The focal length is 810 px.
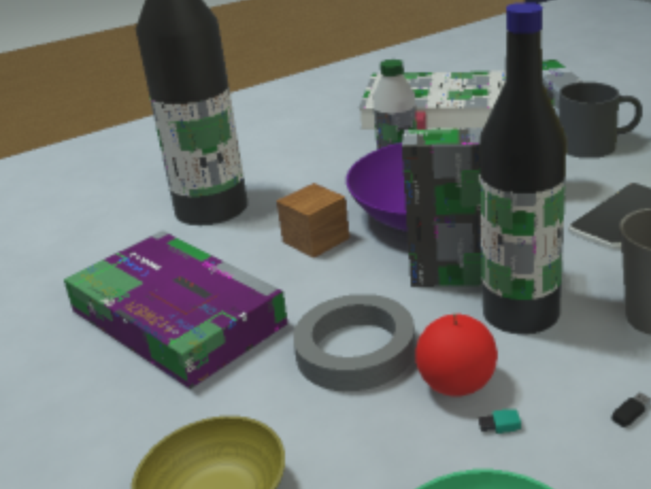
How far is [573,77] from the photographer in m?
1.20

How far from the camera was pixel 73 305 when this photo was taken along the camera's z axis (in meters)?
0.86

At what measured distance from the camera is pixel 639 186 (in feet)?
3.10

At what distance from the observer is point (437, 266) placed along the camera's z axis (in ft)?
2.68

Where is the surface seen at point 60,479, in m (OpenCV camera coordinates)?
(-0.198, 0.177, 0.676)

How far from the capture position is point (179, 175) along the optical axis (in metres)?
0.96

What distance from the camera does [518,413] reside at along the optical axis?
0.65 meters

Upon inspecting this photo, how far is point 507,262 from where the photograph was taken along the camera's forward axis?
0.71 meters

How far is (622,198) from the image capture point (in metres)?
0.92

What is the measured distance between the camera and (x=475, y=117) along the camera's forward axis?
3.765 feet

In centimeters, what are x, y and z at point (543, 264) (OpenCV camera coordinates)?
(19.5, 1.9, 71.0)

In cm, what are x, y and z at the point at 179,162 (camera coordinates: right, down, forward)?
(-16.3, -9.5, 95.2)
